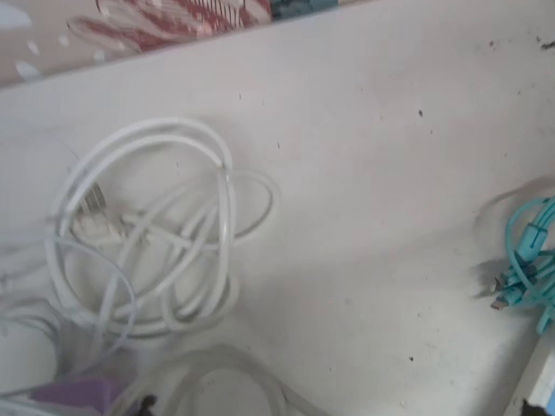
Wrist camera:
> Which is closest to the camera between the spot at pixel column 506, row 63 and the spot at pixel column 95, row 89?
The spot at pixel column 506, row 63.
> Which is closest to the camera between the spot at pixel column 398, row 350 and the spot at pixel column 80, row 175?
The spot at pixel column 398, row 350.
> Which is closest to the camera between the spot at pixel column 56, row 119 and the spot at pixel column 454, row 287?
The spot at pixel column 454, row 287.
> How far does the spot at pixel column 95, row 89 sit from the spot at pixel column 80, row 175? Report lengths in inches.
Approx. 6.6 inches.
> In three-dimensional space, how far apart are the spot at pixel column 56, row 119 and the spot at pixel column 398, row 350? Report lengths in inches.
Approx. 14.6 inches.
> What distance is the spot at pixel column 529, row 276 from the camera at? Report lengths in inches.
Approx. 8.4 inches.
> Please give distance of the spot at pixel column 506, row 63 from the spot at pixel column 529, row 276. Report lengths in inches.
Approx. 9.4 inches.
